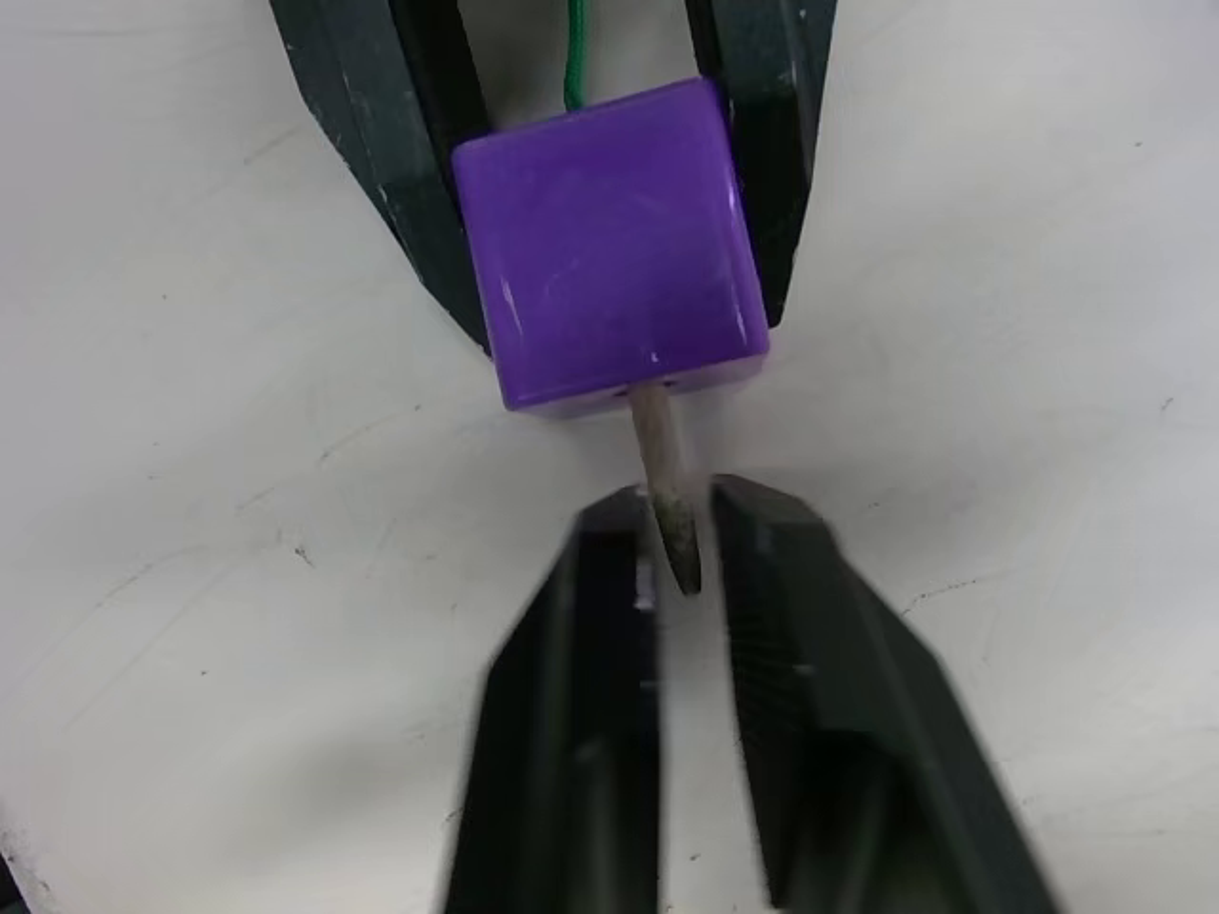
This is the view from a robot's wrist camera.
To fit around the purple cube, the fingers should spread 29 millimetres.
